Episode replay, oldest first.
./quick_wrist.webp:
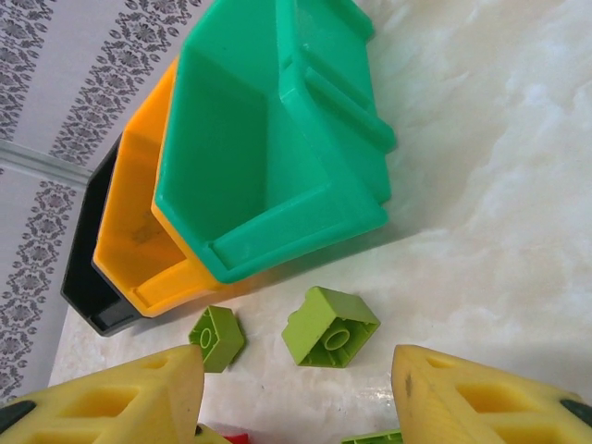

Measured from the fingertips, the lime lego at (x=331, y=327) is 0.07 meters away.
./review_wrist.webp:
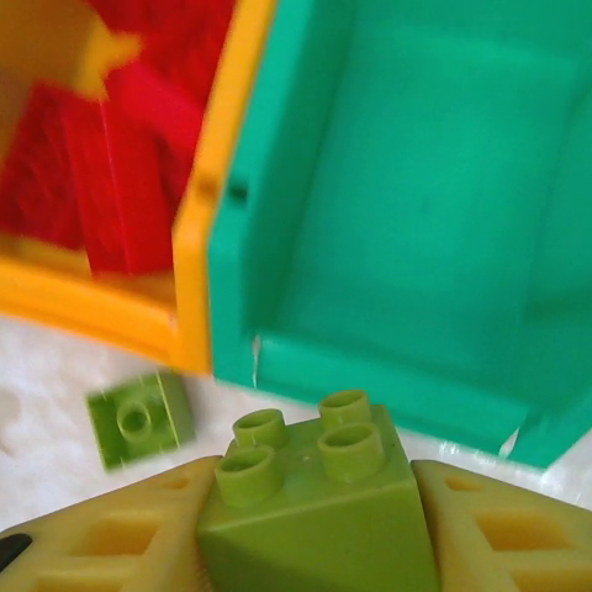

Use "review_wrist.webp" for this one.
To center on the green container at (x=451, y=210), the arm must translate right.
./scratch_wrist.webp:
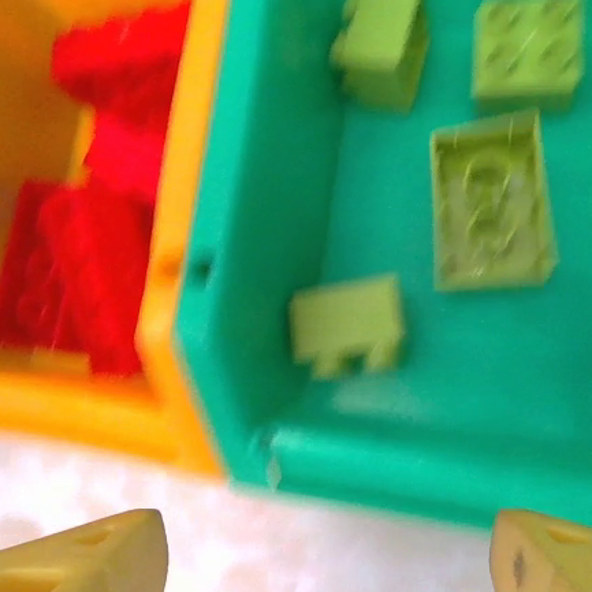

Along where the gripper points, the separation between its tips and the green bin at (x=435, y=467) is 0.04 meters.
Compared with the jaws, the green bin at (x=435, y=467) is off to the right.
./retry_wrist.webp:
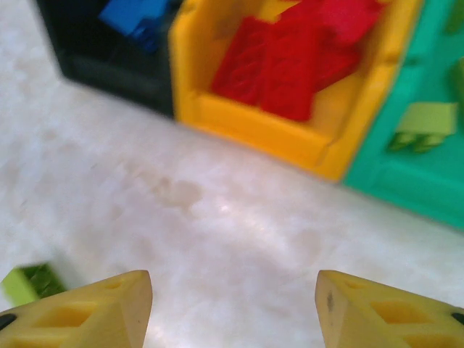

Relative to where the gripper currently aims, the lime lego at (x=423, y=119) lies 0.11 meters to the right and 0.03 meters up.
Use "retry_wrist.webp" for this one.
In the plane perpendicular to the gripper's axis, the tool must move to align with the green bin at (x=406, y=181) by 0.10 meters to the right and 0.00 meters up.
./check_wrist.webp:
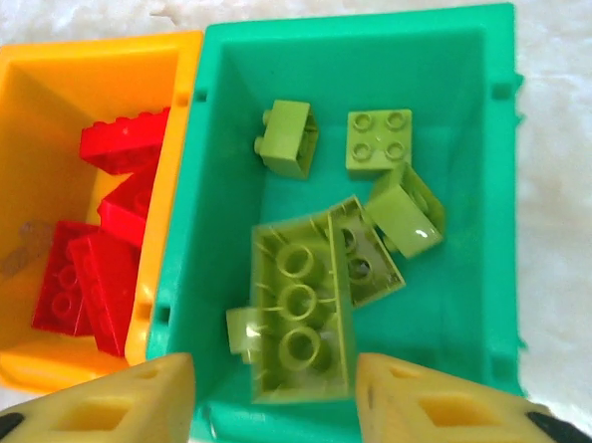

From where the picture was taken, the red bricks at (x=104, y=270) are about 0.20 meters away.
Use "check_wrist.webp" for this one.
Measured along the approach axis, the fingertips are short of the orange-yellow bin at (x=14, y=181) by 0.13 meters.
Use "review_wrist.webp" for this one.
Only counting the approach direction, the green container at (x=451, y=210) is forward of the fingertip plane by 0.13 meters.
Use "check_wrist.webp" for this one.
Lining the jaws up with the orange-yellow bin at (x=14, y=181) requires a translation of 0.14 meters to the left and 0.00 meters up.
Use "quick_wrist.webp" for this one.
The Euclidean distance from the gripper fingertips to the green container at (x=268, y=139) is 0.22 meters.
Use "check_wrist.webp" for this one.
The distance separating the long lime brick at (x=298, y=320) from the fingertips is 0.06 meters.
